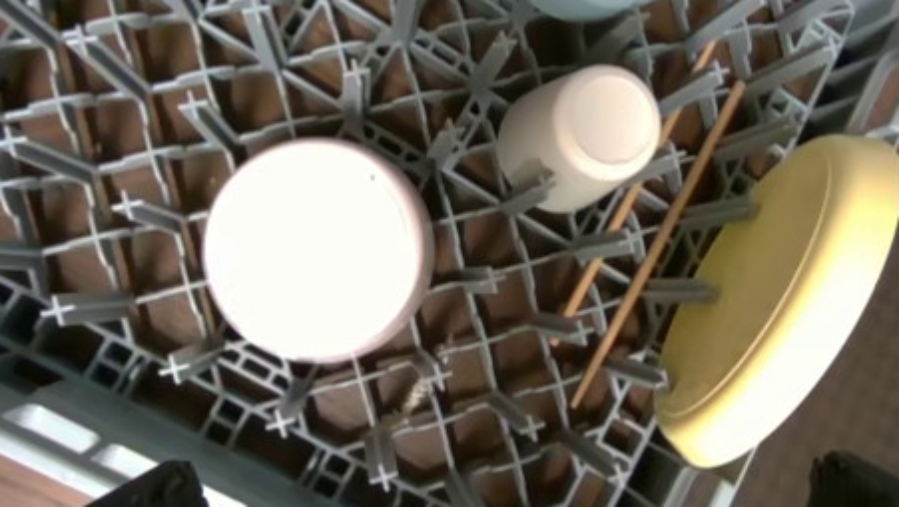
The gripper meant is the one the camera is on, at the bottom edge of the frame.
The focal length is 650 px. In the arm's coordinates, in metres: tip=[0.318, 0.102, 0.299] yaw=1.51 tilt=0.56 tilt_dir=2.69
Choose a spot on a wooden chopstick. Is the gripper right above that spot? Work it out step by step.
Wooden chopstick: pixel (738, 88)
Spot straight below the gripper: (377, 346)
Error right in the picture ≈ 0.232 m
Error up in the picture ≈ 0.168 m
Picture right, in the arm's axes = (cos(yaw), sin(yaw)) = (cos(1.51), sin(1.51)) = (0.061, 0.998)
Picture up, in the arm's axes = (-sin(yaw), cos(yaw)) = (-0.998, 0.061)
Move = error right × picture right + error up × picture up = 0.232 × (0.061, 0.998) + 0.168 × (-0.998, 0.061) = (-0.154, 0.242) m
Goal = tip + move = (0.318, 0.102) + (-0.154, 0.242) = (0.164, 0.344) m
Distance to move = √((-0.154)² + 0.242²) = 0.287 m
Lined up (within 0.02 m)? 0.287 ≥ 0.02, so no
